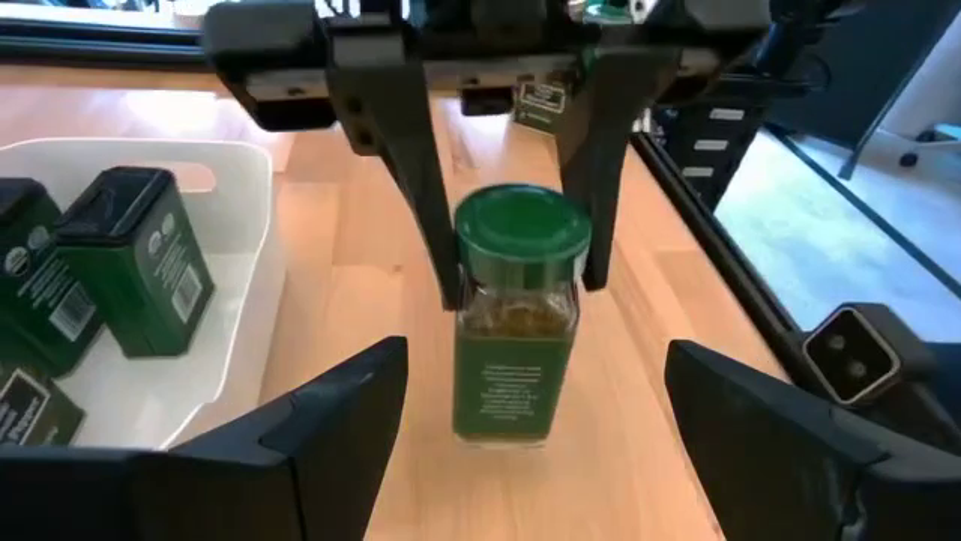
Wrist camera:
- The camera is staying still. Which way should the white rectangular tray @ column 155, row 400 move so it's centred from side to side in the photo?
- right
- Direction check: does moving the white rectangular tray @ column 155, row 400 to the green-lidded spice jar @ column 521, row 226 mean going left or right in the image?
- right
- Vertically in the frame, which direction is the white rectangular tray @ column 155, row 400 from the green-lidded spice jar: down or up?
- down
- Does the green-lidded spice jar span less than 3 cm in width? (Y/N)
- N
- depth check: moving the white rectangular tray @ column 155, row 400 to the green-lidded spice jar, does it go closer to the camera or farther from it?
- closer
